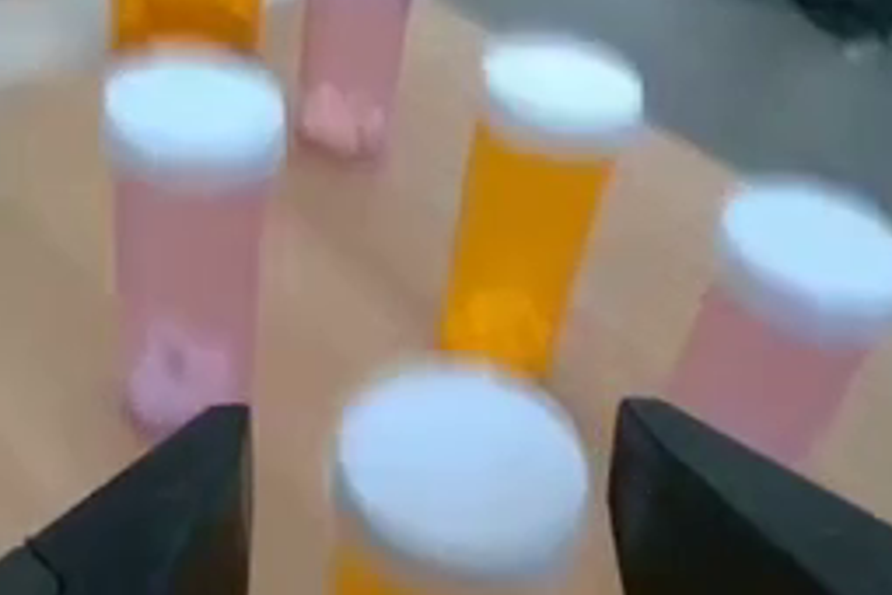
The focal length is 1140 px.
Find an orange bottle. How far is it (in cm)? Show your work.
Position in the image: (561, 124)
Endpoints: (462, 193), (597, 214)
Size in the image = sqrt((597 - 462)^2 + (214 - 193)^2) = 137 px
Real size ≈ 2.3 cm
Distance from the camera = focal length * real size / size in the image = 1140 * 2.3 / 137 = 19.1 cm
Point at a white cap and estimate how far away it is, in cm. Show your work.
Position in the image: (816, 257)
Endpoints: (780, 330), (847, 195)
Size in the image = sqrt((847 - 780)^2 + (330 - 195)^2) = 151 px
Real size ≈ 2.1 cm
Distance from the camera = focal length * real size / size in the image = 1140 * 2.1 / 151 = 15.9 cm
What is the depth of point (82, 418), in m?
0.197
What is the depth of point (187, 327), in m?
0.187
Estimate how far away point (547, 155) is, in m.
0.180
